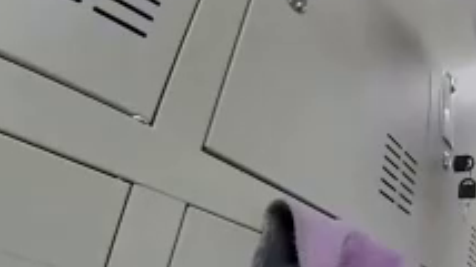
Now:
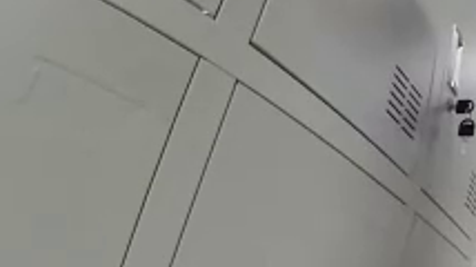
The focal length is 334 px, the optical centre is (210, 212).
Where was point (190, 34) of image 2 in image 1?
[117, 154]
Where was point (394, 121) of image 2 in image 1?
[389, 200]
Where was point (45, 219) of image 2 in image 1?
out of view
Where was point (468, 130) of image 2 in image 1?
[469, 191]
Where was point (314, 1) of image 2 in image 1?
[286, 75]
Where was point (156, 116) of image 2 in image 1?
out of view
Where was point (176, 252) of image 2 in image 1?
out of view
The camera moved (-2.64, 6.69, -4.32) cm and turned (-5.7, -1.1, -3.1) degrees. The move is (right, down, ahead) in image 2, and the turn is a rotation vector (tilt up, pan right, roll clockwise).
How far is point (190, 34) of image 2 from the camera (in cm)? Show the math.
Match in image 1: (117, 154)
Lens distortion: too large to triangulate
Depth: about 19.8 cm
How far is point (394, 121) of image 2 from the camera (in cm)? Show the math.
Match in image 1: (389, 200)
Lens distortion: too large to triangulate
Depth: about 32.8 cm
